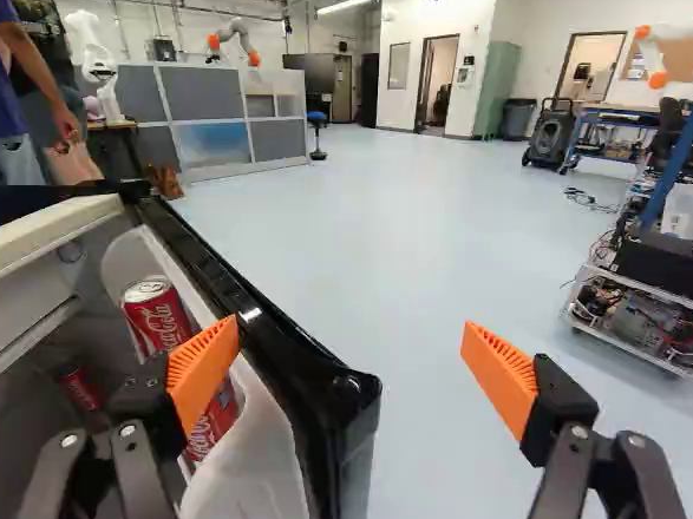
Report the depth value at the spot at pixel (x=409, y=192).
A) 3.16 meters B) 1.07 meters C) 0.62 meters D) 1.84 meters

A

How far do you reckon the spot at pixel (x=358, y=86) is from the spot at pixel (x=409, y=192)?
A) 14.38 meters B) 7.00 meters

B

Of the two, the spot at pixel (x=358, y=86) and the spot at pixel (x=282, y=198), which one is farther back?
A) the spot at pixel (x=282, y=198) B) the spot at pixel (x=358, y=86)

B

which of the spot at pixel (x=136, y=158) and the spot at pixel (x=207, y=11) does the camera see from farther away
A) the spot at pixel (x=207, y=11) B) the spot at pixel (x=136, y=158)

A

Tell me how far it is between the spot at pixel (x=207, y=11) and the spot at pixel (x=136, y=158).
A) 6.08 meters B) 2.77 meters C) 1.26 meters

A

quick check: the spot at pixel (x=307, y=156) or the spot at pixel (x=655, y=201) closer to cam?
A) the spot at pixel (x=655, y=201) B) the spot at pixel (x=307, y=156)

A

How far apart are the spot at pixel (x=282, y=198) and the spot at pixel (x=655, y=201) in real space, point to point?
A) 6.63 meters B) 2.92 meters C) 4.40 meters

B

